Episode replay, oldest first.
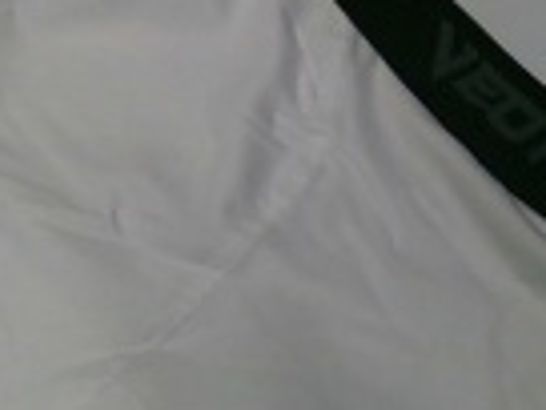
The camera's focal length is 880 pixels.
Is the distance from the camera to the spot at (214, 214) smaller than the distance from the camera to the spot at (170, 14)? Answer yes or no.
Yes.

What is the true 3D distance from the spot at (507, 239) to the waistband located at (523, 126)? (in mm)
40 millimetres.

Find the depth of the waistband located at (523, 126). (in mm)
264 millimetres.

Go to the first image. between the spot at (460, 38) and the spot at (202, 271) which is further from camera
The spot at (460, 38).

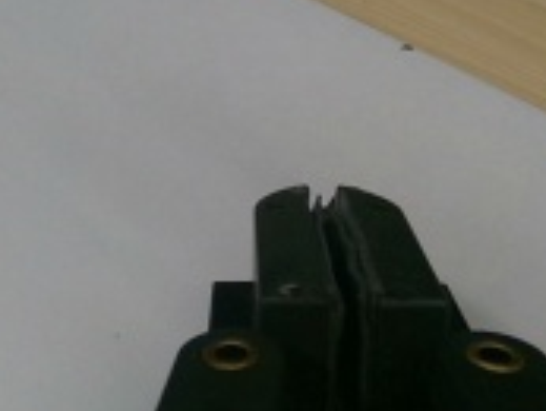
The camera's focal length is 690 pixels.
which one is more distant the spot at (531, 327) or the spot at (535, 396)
The spot at (531, 327).

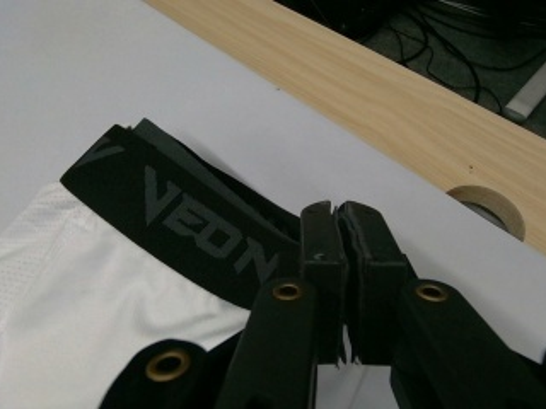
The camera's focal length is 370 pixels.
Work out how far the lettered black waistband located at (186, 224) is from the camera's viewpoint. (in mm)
158 millimetres.

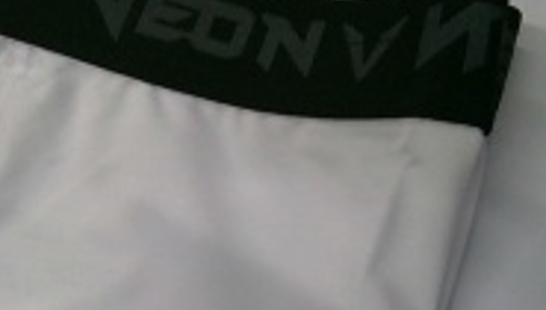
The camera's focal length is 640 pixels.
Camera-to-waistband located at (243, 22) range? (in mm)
174 millimetres.

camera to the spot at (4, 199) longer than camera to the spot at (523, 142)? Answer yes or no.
Yes.

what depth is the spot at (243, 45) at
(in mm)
171 millimetres.

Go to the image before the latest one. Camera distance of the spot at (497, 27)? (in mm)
1281 millimetres.

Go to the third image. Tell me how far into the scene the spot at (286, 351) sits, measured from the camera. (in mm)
56 millimetres.

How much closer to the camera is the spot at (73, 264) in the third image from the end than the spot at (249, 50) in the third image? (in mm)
136 millimetres.

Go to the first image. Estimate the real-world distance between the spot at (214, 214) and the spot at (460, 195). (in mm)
71 millimetres.

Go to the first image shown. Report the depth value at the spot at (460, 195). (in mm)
253 millimetres.

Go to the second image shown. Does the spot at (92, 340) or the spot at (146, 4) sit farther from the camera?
The spot at (146, 4).

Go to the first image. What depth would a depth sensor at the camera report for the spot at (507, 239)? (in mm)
245 millimetres.

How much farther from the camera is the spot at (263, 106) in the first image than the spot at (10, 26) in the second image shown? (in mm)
42 millimetres.

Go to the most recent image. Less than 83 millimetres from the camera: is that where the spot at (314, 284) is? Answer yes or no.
No.

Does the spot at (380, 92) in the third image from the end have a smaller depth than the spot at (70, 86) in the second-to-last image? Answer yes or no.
Yes.

